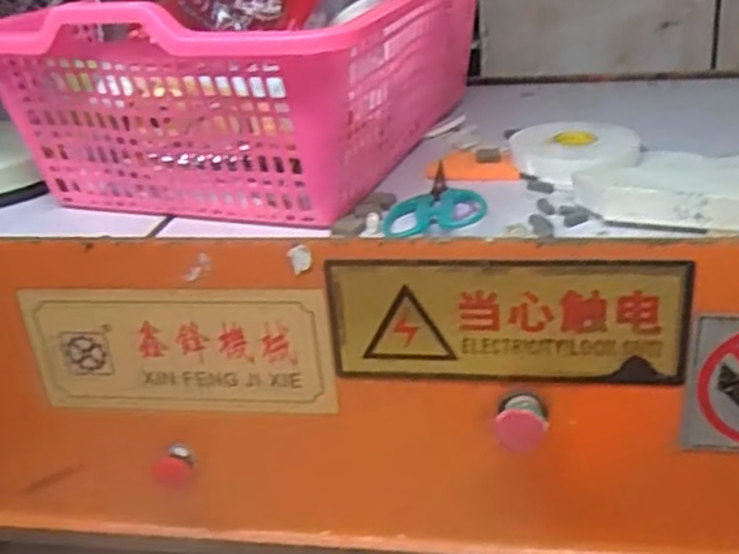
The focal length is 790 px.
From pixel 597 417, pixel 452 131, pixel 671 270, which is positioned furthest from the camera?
pixel 452 131

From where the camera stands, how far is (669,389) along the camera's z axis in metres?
0.624

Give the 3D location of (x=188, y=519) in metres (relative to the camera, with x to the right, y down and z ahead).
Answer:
(-0.173, 0.232, 0.772)

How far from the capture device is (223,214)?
0.701 metres

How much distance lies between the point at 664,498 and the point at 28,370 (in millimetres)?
576

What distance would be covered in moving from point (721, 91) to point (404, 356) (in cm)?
57.3

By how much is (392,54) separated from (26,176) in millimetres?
371

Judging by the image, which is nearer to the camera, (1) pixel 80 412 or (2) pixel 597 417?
(2) pixel 597 417

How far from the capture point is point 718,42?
63.07 inches

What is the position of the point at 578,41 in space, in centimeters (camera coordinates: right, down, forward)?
(46.1, -52.1, 171.2)

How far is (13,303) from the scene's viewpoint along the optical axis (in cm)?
70.3

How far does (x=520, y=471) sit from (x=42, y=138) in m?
0.522

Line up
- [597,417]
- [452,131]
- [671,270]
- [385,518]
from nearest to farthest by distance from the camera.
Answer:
[671,270] < [597,417] < [385,518] < [452,131]

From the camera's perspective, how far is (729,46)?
1.582m

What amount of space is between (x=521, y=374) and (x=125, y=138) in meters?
0.392

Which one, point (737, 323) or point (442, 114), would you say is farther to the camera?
point (442, 114)

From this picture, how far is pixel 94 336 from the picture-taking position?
0.703 metres

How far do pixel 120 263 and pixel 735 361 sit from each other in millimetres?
500

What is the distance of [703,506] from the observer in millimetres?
661

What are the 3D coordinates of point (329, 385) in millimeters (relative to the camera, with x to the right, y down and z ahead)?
(-34, 93, 683)

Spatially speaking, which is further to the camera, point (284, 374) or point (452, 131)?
point (452, 131)

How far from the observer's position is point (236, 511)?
0.767 m

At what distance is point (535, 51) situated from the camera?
1741 mm
